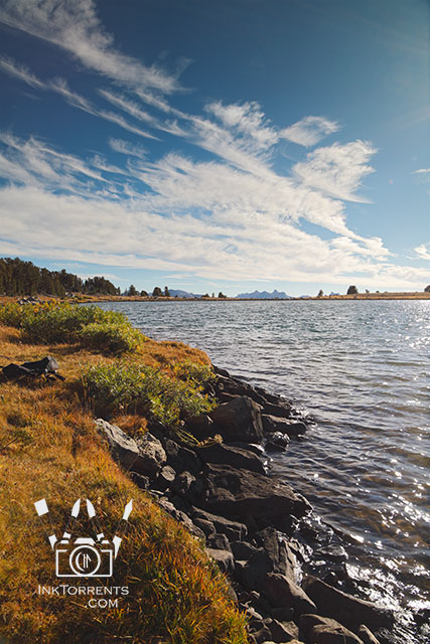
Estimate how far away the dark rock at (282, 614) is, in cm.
510.5
